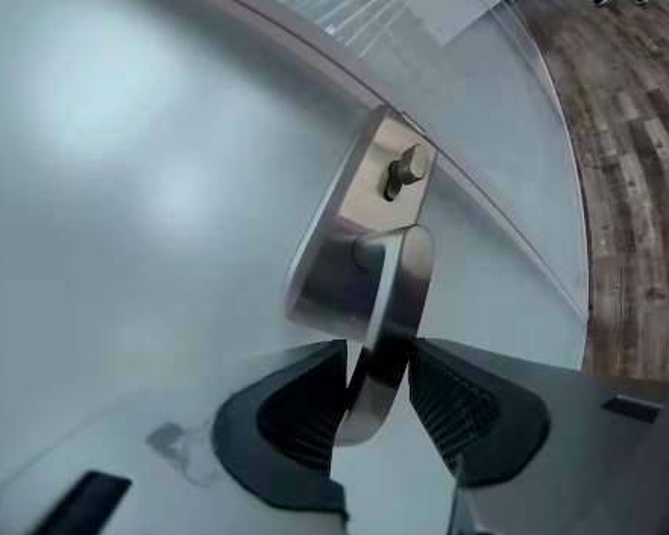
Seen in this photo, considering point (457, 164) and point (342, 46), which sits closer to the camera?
point (342, 46)

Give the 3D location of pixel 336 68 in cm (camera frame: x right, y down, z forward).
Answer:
(-0.5, -17.9, 16.2)

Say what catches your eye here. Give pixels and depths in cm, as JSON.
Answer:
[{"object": "lever", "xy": [392, 314], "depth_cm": 9.4}]

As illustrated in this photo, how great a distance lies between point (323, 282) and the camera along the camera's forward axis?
130mm

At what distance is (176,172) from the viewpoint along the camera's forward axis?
136 mm

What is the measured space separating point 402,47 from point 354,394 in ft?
1.293

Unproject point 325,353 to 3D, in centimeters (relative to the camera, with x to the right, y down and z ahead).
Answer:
(-0.4, 3.5, 9.3)

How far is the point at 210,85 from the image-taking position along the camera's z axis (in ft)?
0.460

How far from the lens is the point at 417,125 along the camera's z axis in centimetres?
19.7

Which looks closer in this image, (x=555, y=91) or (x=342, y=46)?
(x=342, y=46)

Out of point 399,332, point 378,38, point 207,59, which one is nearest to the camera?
point 399,332

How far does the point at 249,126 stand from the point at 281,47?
80mm

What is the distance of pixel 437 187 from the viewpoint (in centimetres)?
23.8

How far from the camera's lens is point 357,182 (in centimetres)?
12.4

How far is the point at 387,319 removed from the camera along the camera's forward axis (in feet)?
0.306

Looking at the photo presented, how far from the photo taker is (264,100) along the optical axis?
0.527 feet

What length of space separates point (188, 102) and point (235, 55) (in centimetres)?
6.4

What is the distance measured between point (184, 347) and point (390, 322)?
131 millimetres
